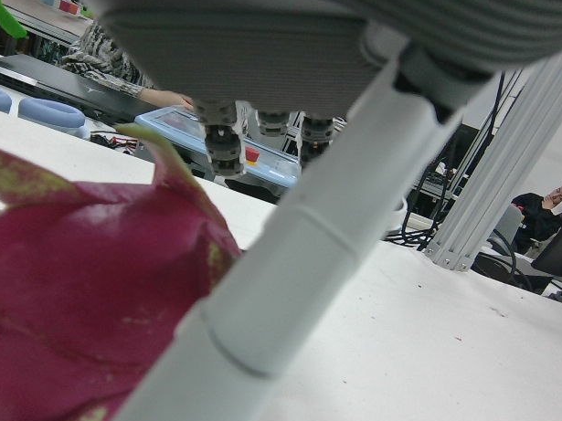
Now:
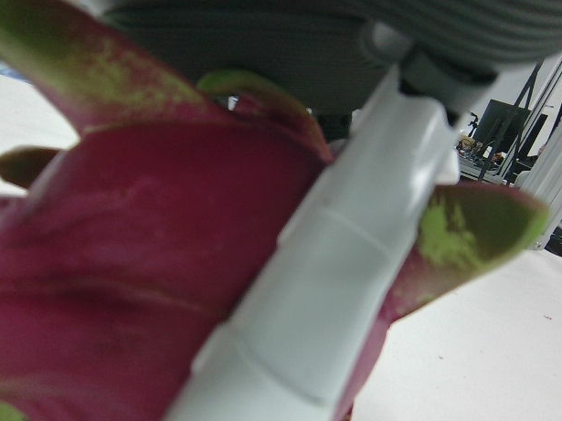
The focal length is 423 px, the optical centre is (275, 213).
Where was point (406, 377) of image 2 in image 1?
[299, 405]
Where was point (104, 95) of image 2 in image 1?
moved
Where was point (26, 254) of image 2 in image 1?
out of view
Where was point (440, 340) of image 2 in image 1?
[342, 366]
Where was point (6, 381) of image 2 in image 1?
out of view
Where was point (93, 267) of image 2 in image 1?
out of view
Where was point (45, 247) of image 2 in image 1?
out of view
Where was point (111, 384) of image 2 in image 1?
out of view
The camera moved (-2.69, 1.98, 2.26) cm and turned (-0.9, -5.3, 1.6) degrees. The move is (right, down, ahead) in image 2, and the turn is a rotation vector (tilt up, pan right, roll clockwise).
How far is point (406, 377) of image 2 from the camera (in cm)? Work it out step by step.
In image 1: (299, 405)
Lens distortion: small
Corrected for the turn = (299, 405) rotated by (0.9, 5.3, -1.6) degrees = (344, 398)
Parallax in x = 344 - 406 = -62 px
Pixels from centre = 344 - 275 = 69 px
Depth = (focal length * move right - pixels from centre * move ahead) / parallax = (423 * (-2.69) - 69 * 2.26) / (-62) = (-1137.87 - 155.94) / (-62) = -1293.81 / (-62) = 20.9 cm
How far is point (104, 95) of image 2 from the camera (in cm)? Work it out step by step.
In image 1: it moved, so can't triangulate
Estimated depth ≈ 7.2 cm
